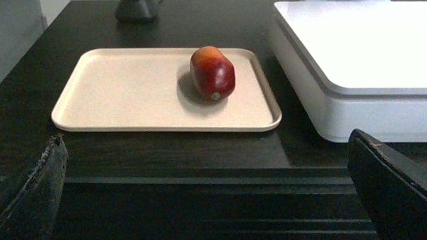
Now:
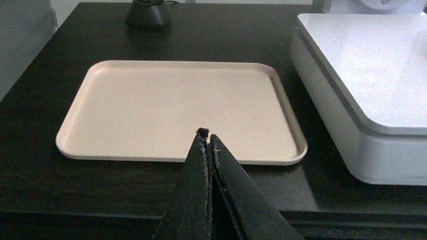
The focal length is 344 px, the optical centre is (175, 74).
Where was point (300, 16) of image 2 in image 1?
[276, 4]
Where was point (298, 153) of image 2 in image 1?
[274, 120]
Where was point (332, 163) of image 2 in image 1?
[304, 129]
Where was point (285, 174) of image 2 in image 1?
[261, 139]
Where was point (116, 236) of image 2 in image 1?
[108, 197]
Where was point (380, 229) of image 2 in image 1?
[346, 182]
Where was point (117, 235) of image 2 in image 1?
[109, 196]
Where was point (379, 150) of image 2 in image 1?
[342, 110]
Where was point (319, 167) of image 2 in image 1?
[292, 132]
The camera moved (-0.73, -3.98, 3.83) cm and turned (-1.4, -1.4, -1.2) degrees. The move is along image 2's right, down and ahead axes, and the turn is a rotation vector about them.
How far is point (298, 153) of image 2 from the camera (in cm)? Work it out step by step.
Match in image 1: (274, 120)
Lens distortion: small
With the camera's turn undone = (274, 120) rotated by (1.4, 1.4, 1.2) degrees = (282, 114)
Parallax in y = 114 - 153 = -39 px
Pixels from centre = 114 - 74 = 40 px
Depth = (focal length · move down - pixels from centre · move ahead) / parallax = (344 · (-3.98) - 40 · 3.83) / (-39) = (-1369.12 - 153.2) / (-39) = -1522.32 / (-39) = 39.0 cm
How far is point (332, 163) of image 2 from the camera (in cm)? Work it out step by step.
Match in image 1: (304, 129)
Lens distortion: small
With the camera's turn undone = (304, 129) rotated by (1.4, 1.4, 1.2) degrees = (312, 124)
Parallax in y = 124 - 163 = -39 px
Pixels from centre = 124 - 74 = 50 px
Depth = (focal length · move down - pixels from centre · move ahead) / parallax = (344 · (-3.98) - 50 · 3.83) / (-39) = (-1369.12 - 191.5) / (-39) = -1560.62 / (-39) = 40.0 cm
